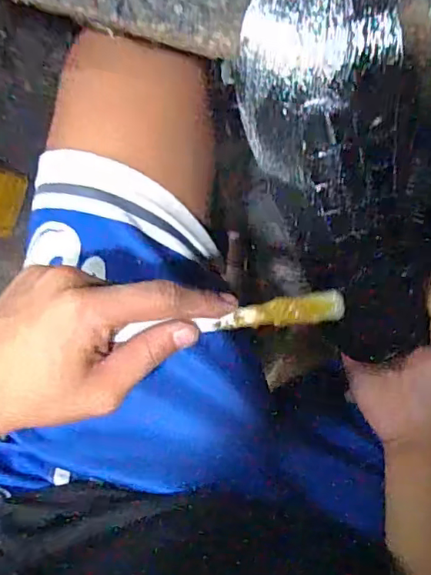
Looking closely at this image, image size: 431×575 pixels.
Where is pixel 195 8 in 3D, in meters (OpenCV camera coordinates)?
(-0.007, -0.151, 0.344)

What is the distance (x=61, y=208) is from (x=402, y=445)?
307 millimetres

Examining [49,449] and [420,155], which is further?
[49,449]

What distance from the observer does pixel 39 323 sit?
29.1 cm

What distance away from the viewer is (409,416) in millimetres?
376

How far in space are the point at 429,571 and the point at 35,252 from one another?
379 mm

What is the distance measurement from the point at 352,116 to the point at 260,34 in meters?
0.07

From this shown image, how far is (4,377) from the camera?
29.8 cm

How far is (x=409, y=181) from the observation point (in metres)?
0.35

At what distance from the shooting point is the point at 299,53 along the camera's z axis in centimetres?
33.4

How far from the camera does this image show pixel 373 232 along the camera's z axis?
35.7 cm

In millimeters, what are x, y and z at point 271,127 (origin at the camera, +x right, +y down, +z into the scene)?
(37, -93, 350)

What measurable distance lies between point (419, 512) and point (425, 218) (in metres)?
0.21

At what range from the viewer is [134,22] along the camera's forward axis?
0.35 metres

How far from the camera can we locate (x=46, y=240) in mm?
440

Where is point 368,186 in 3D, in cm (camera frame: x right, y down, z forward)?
(9.9, -6.1, 35.0)

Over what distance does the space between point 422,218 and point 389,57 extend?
0.10m

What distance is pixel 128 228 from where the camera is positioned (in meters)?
0.43

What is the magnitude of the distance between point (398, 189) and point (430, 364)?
0.402 feet
